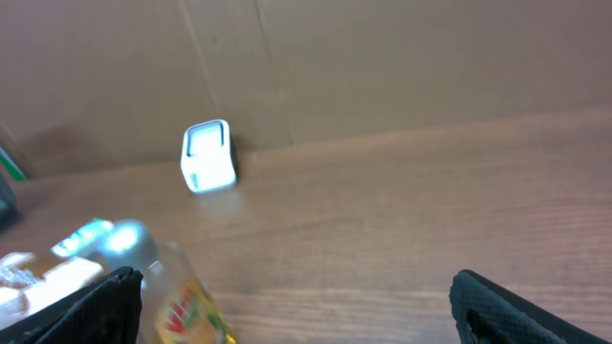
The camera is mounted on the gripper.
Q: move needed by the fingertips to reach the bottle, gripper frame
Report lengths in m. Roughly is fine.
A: 0.09 to the left, 0.12 down, 0.09 forward
